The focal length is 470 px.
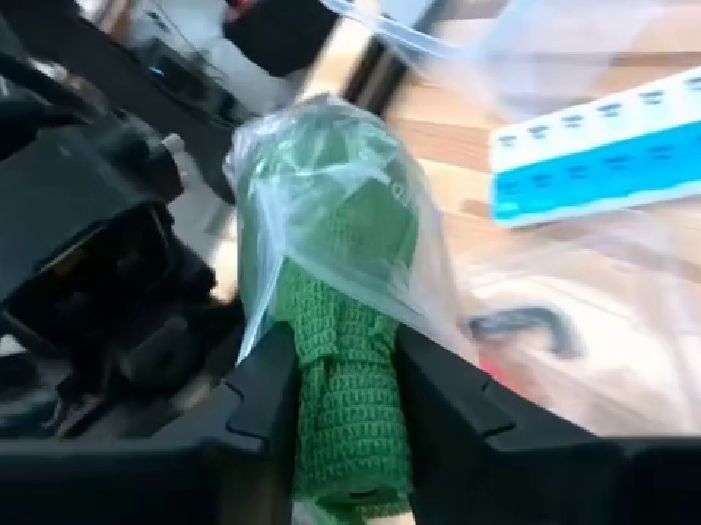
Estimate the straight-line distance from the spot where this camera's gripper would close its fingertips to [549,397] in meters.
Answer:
0.31

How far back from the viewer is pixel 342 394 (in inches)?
3.28

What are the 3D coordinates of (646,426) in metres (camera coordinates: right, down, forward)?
(0.191, 0.107, 0.329)

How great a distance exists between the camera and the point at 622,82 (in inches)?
16.64

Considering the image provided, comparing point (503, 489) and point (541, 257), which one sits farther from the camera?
point (541, 257)

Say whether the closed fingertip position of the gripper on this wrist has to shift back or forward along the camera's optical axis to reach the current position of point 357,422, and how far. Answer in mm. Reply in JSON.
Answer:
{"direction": "back", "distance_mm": 28}

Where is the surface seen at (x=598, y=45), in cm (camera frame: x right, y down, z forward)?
(22.0, -19.5, 44.8)

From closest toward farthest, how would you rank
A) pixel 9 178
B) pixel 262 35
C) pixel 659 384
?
pixel 9 178
pixel 659 384
pixel 262 35

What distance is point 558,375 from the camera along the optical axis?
1.218ft

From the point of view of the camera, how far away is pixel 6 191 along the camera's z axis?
0.376 feet

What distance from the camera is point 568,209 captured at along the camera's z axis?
0.39 metres

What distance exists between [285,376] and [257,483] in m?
0.03

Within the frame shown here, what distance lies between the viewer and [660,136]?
1.166 ft

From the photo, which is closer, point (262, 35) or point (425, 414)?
point (425, 414)

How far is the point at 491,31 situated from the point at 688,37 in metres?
0.17

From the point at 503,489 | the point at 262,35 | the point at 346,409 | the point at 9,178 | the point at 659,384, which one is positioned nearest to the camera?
the point at 503,489

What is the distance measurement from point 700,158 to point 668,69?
110 millimetres

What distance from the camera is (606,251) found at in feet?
1.25

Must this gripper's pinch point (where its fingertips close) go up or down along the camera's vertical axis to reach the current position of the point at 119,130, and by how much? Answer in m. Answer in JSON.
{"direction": "up", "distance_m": 0.057}

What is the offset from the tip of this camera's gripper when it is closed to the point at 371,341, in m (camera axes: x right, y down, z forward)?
(0.005, -0.003, -0.020)

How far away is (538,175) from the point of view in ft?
1.32

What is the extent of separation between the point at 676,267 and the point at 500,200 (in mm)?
132

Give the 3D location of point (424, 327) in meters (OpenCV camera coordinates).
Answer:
(0.015, 0.013, 0.098)

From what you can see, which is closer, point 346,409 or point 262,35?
point 346,409

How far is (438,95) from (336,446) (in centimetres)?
52.9

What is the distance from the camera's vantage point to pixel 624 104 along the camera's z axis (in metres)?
0.38

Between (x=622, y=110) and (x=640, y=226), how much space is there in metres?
0.09
